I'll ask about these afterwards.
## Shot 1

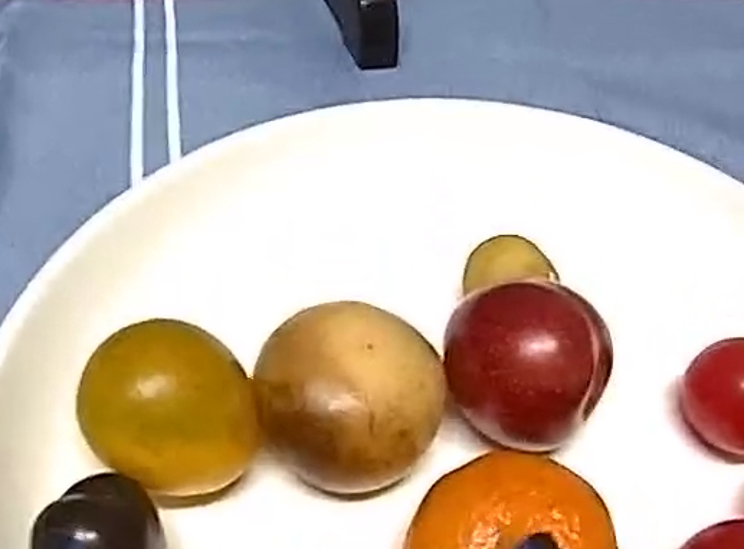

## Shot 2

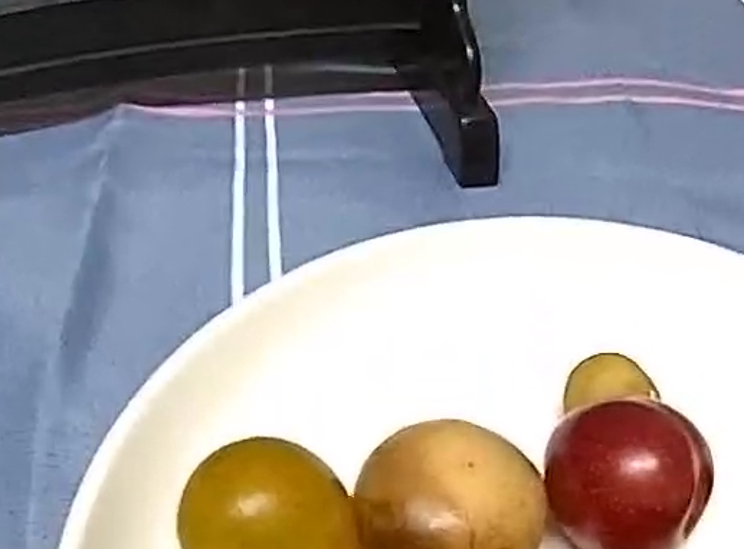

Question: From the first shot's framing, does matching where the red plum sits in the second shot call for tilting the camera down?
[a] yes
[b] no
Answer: b

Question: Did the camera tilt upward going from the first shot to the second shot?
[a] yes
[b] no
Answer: a

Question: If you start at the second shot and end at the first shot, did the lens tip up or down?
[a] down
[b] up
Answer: a

